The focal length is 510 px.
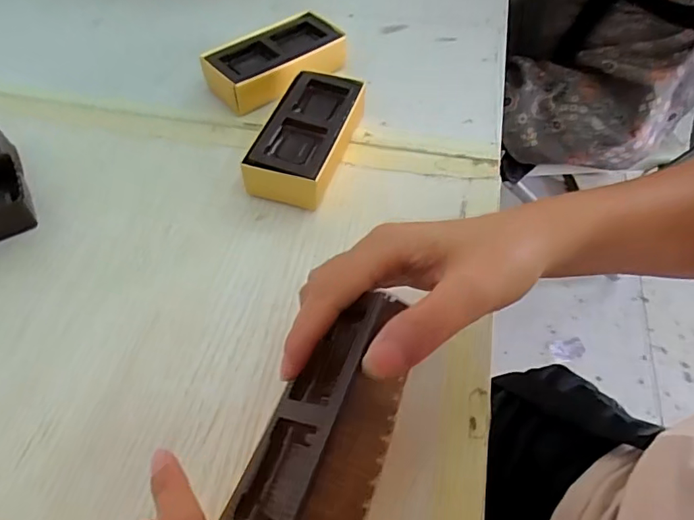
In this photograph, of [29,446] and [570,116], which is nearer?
[29,446]

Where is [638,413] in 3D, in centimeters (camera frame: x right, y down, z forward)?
(57.9, 30.5, 104.0)

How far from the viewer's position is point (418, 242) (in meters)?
0.216

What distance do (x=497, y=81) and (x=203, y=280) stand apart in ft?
1.013

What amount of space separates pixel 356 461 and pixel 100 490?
0.154 meters

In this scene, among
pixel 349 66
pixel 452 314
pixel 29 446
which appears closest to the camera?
pixel 452 314

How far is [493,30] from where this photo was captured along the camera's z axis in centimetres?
50.2

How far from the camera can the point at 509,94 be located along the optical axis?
742mm

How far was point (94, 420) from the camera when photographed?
27.8 centimetres

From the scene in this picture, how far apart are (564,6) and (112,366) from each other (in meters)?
0.781

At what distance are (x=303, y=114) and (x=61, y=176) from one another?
0.636ft

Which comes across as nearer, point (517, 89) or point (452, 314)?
point (452, 314)

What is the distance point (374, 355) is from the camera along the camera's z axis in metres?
0.192

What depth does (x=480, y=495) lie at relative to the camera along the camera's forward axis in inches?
10.06

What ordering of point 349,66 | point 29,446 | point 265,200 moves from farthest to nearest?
point 349,66, point 265,200, point 29,446

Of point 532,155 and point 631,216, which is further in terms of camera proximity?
point 532,155

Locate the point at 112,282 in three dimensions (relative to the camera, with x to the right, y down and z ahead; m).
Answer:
(-0.156, 0.015, 0.333)

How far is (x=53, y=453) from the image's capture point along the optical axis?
26.7 cm

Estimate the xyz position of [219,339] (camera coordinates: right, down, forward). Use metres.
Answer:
(-0.077, 0.048, 0.306)

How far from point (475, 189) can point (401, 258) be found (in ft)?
0.594

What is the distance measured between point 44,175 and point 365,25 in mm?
322

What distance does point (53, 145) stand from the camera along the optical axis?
40.4 centimetres

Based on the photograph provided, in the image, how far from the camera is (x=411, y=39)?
49.5 centimetres
